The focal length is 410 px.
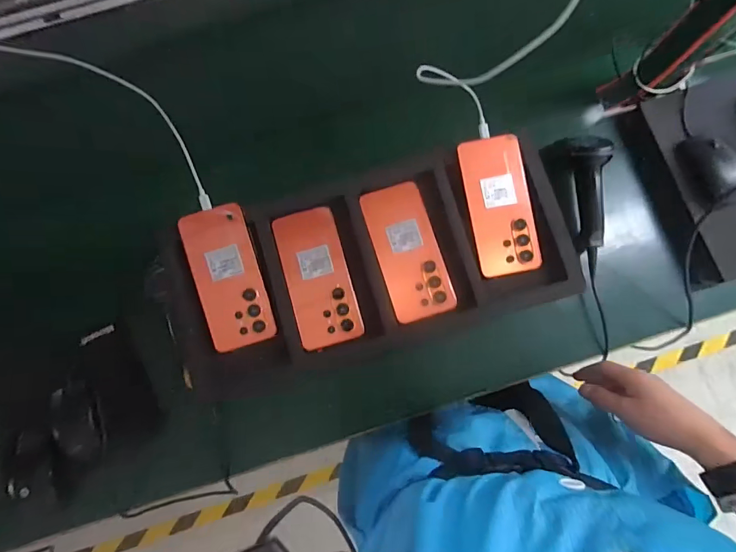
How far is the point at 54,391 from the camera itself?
1.875ft

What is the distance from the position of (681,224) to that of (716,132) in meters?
0.14

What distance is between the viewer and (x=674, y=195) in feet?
1.99

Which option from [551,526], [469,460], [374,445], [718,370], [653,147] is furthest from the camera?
[718,370]

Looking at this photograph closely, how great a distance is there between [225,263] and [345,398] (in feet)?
0.78

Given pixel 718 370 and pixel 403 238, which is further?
pixel 718 370

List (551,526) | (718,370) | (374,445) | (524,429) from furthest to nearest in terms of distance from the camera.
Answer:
(718,370)
(374,445)
(524,429)
(551,526)

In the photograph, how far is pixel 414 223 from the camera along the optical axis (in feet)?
1.69

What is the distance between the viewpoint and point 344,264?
512 millimetres

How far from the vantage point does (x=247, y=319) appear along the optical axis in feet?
1.62

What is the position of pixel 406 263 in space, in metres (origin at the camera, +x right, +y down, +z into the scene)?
(0.046, -0.016, 0.514)

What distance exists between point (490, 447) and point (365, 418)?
0.629 ft

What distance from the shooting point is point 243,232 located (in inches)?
19.44

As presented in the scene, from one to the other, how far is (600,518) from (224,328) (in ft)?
1.33

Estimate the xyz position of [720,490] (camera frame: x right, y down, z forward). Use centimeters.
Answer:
(31.5, 19.2, 37.6)

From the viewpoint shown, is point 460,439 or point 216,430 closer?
point 460,439

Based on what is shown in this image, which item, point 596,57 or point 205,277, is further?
point 596,57

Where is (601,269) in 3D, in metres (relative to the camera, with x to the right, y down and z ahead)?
(0.339, -0.010, 0.605)

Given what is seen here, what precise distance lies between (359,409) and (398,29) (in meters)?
0.63

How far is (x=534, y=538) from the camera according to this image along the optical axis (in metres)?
0.28

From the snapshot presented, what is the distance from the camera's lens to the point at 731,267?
22.88 inches

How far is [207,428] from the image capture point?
0.59 meters

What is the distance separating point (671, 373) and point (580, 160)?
1029mm
